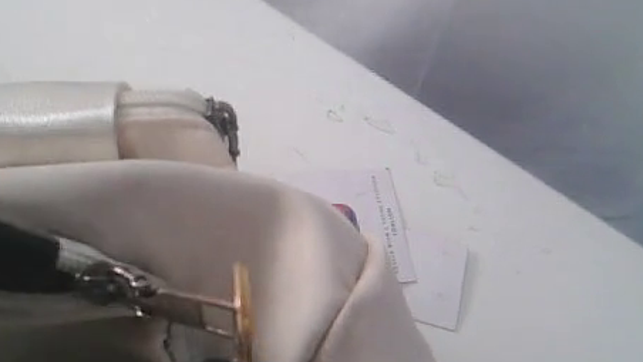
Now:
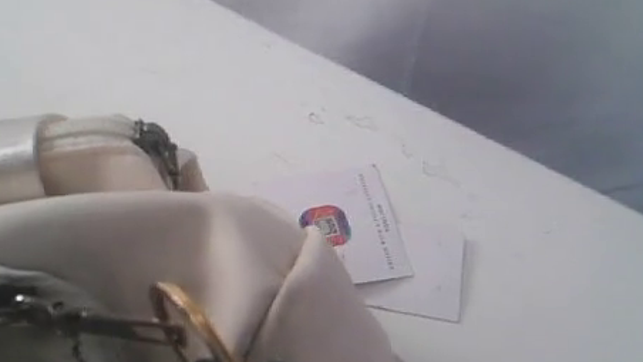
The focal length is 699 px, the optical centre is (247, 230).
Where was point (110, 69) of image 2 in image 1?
[133, 42]
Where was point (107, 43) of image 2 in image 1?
[132, 16]
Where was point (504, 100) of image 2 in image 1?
[513, 118]
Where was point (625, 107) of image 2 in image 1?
[630, 139]
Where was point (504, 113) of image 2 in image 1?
[511, 131]
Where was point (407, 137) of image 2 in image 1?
[421, 145]
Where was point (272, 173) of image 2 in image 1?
[287, 165]
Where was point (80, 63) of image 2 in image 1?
[103, 33]
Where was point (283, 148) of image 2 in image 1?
[300, 142]
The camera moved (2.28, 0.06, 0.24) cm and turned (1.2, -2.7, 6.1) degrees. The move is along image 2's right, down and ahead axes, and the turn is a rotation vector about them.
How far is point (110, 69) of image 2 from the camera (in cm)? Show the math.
Match in image 1: (133, 42)
Lens distortion: small
Without the rotation = (133, 42) rotated by (-1.2, 2.7, -6.1) degrees = (149, 70)
Parallax in x = 149 − 110 = 39 px
Pixels from centre = 149 − 247 = -98 px
Depth = (focal length × move right − pixels from centre × move ahead) / parallax = (699 × 2.28 − (-98) × 0.24) / 39 = (1593.72 − (-23.52)) / 39 = 1617.24 / 39 = 41.5 cm
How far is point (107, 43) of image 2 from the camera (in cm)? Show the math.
Match in image 1: (132, 16)
Lens distortion: small
Without the rotation = (132, 16) rotated by (-1.2, 2.7, -6.1) degrees = (145, 45)
Parallax in x = 145 − 107 = 38 px
Pixels from centre = 145 − 247 = -102 px
Depth = (focal length × move right − pixels from centre × move ahead) / parallax = (699 × 2.28 − (-102) × 0.24) / 38 = (1593.72 − (-24.48)) / 38 = 1618.2 / 38 = 42.6 cm
